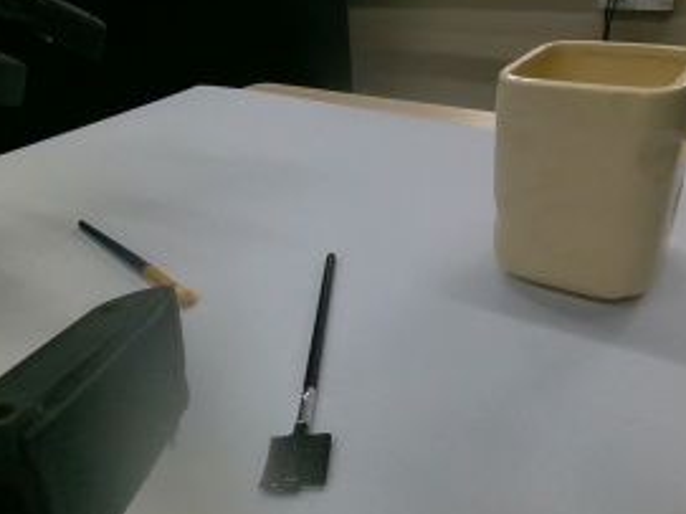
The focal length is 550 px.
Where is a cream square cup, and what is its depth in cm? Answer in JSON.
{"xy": [593, 165], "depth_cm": 24.0}
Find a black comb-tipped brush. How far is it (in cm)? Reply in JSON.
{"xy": [307, 378], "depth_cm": 25.0}
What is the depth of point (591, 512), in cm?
18.8
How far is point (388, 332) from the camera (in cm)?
27.7
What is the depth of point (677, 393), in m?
0.229
